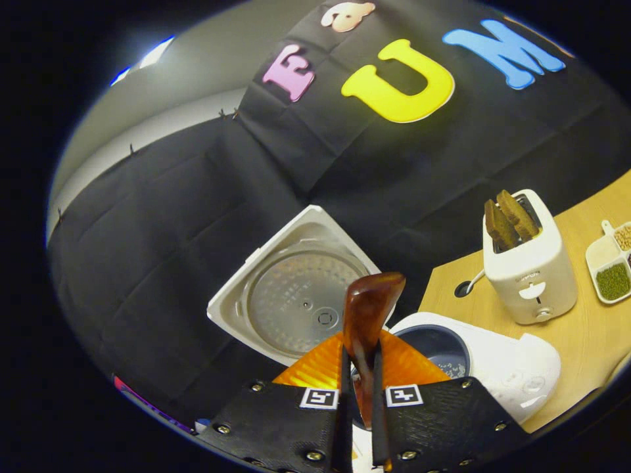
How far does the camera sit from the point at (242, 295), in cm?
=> 26.9 cm
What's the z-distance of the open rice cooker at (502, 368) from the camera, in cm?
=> 16.2 cm
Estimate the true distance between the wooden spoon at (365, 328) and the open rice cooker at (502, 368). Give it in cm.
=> 31.6 cm
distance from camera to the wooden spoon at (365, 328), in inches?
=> 3.7 in
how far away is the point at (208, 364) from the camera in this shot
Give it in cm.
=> 65.4 cm
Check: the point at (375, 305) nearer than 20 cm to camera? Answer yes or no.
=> Yes
